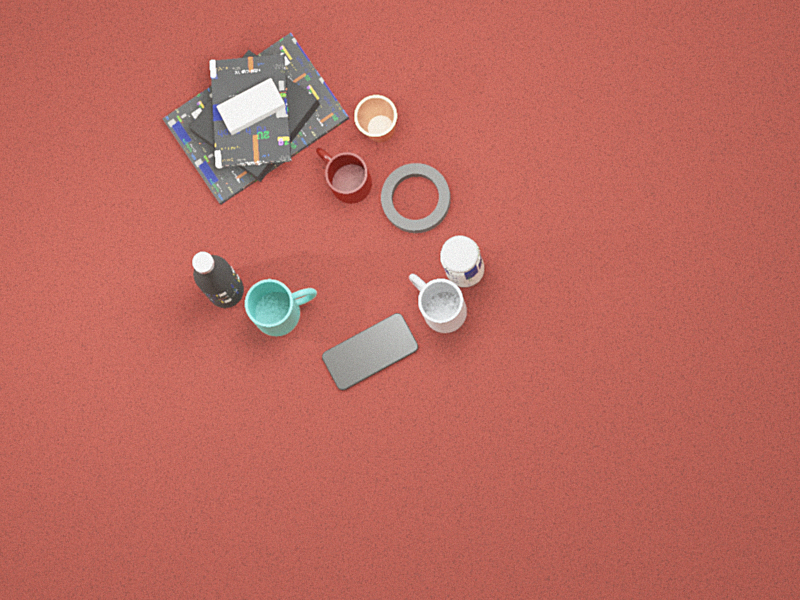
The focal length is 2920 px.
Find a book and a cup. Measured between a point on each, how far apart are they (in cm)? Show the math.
Book: pixel (260, 134), depth ≈ 464.2 cm
Cup: pixel (376, 118), depth ≈ 469.4 cm
Gap across the image ≈ 18.6 cm
Depth gap = 469.4 − 464.2 = 5.2 cm
Straight-line distance = √(gap across the image² + depth gap²) = √(18.6² + 5.2²) = 19.3 cm
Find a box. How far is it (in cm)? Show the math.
Location: (251, 106)
Edge pixels: (224, 120), (277, 93)
Size in pixels = √((277 − 224)² + (120 − 93)²) = 59 px
Real size ≈ 9.5 cm
Depth = focal length × real size / size in pixels = 2920 × 9.5 / 59 = 470.2 cm
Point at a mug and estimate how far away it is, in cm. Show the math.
Location: (347, 176)
Edge pixels: (339, 154), (357, 202)
Size in pixels = √((357 − 339)² + (202 − 154)²) = 51 px
Real size ≈ 8.3 cm
Depth = focal length × real size / size in pixels = 2920 × 8.3 / 51 = 475.2 cm
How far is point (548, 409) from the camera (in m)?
4.586
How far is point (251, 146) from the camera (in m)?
4.640
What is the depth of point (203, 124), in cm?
466.7
